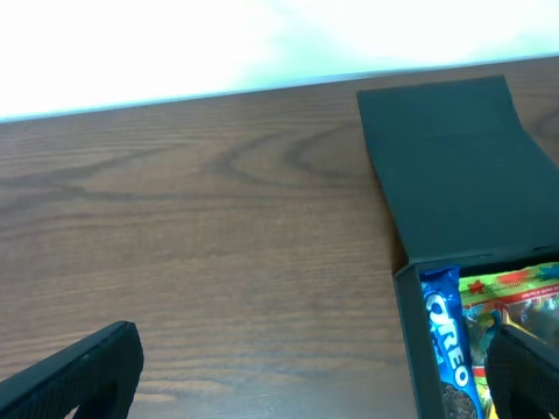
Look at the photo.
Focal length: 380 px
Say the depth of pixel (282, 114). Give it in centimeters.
approx. 48.5 cm
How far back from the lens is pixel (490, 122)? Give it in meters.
approx. 0.456 m
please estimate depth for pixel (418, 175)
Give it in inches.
approx. 16.2 in
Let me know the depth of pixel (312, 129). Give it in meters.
approx. 0.476 m
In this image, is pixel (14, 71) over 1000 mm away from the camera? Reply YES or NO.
NO
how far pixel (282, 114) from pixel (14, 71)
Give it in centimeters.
approx. 32.5 cm
